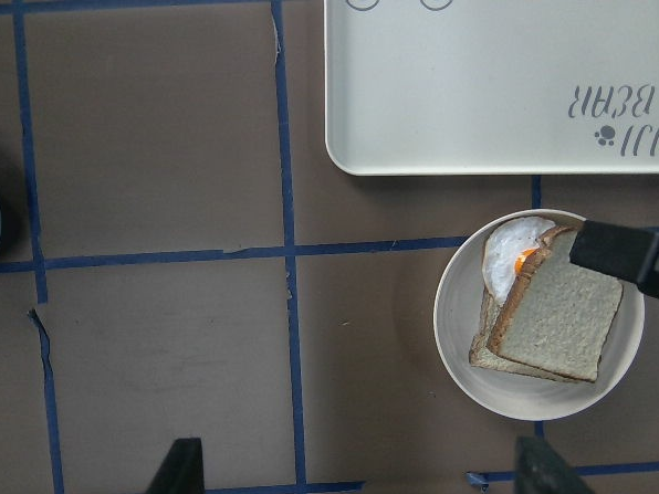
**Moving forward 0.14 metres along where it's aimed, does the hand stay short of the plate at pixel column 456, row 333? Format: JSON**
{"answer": true}

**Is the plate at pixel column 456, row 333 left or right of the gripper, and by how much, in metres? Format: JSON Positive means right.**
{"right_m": 0.124}

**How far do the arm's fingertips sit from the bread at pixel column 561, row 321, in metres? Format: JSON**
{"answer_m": 0.373}

